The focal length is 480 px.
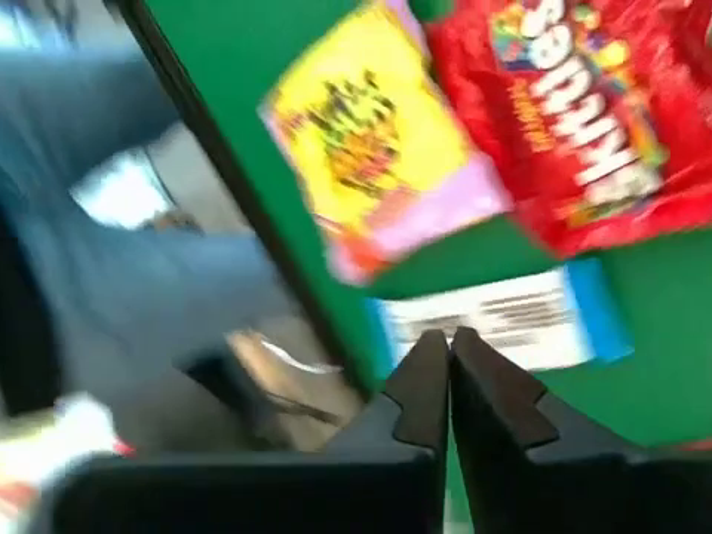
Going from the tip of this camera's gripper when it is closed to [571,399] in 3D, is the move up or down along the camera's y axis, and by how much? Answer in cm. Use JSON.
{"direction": "down", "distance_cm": 2.5}

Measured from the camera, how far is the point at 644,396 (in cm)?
13.6

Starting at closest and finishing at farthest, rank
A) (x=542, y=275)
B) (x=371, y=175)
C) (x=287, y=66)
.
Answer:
(x=542, y=275), (x=371, y=175), (x=287, y=66)

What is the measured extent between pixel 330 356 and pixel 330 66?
0.411 ft

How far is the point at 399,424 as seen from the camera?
63mm

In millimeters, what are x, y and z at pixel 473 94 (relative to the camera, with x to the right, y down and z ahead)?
(34, -50, 137)

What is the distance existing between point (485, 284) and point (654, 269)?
0.171ft

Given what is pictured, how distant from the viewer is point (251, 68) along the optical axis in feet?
0.647

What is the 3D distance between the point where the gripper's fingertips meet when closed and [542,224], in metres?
0.051

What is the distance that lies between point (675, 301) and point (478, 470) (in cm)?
8.5

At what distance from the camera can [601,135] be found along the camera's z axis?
11.4 cm

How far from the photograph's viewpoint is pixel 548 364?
5.81 inches

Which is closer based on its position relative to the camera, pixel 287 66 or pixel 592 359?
pixel 592 359

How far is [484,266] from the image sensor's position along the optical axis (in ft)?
0.518

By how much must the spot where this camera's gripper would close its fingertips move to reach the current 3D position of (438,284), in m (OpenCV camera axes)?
(0.008, -0.012, 0.065)

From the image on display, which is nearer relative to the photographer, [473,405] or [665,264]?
[473,405]

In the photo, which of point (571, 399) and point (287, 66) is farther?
point (287, 66)

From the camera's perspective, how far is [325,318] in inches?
8.64

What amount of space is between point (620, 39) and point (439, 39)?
52 mm

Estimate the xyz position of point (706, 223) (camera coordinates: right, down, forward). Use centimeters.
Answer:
(8.2, -1.0, 10.5)

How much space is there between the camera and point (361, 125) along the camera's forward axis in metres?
0.162

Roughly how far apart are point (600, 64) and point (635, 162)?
0.082ft

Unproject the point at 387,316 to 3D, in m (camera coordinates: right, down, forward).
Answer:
(0.013, 0.020, 0.190)

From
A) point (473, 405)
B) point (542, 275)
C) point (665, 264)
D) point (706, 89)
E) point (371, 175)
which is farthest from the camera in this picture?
point (371, 175)

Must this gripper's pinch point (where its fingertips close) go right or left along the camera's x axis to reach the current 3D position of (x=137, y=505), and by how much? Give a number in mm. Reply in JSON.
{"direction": "left", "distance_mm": 38}

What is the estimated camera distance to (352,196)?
17.2 cm

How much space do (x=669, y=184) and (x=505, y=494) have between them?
0.087m
